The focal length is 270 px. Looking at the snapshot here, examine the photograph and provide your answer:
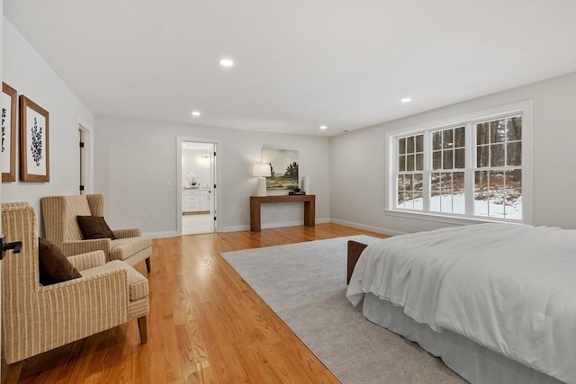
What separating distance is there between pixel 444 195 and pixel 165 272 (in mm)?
4662

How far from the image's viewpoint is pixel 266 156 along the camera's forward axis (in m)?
6.51

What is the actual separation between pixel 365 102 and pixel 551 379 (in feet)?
12.4

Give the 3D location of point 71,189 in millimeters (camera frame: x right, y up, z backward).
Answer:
(-2934, 37, -3611)

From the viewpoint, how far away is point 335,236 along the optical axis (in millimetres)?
5387

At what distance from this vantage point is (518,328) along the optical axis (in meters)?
1.25

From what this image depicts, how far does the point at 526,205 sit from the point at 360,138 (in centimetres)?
343

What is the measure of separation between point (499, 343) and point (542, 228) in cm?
182

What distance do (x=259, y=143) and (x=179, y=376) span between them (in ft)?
17.6

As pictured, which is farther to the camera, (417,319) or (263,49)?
(263,49)

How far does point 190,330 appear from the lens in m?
2.06

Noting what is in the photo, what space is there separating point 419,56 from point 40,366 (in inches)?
156

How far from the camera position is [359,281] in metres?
2.22

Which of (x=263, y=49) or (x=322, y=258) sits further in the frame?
(x=322, y=258)

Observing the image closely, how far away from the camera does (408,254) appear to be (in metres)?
1.91

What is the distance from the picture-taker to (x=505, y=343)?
127 cm

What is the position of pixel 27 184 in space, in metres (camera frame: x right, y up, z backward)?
(-2.40, 0.07, -2.45)

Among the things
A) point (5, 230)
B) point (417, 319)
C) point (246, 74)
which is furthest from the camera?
point (246, 74)

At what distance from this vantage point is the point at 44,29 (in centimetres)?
223

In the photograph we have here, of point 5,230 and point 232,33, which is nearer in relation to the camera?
point 5,230

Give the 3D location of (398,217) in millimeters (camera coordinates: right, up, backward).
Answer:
(2234, -511, -5398)

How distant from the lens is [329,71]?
3.09 meters

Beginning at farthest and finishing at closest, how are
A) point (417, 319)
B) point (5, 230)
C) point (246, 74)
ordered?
point (246, 74) > point (417, 319) > point (5, 230)
